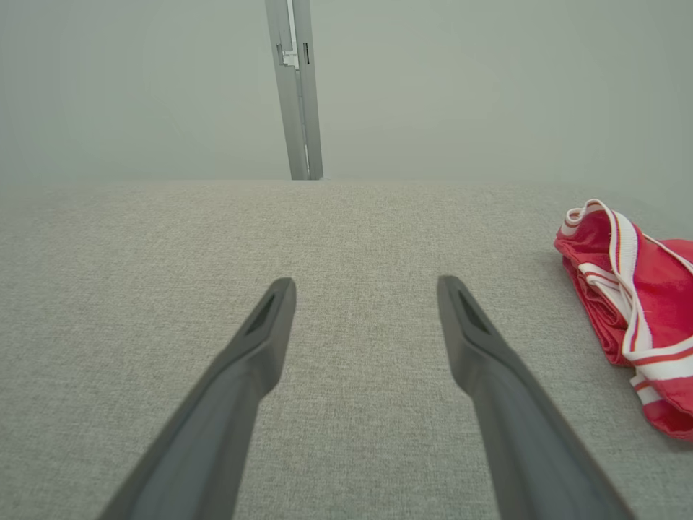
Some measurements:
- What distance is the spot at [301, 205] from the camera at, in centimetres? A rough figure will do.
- 38 cm
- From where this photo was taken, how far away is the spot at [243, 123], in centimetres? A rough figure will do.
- 73 cm
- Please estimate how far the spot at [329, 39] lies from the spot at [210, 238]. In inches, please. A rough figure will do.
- 20 in
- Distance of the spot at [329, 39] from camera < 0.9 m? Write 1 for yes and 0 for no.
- 1
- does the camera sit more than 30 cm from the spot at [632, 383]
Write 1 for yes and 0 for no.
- 0
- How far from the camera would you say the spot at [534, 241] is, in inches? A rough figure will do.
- 12 in
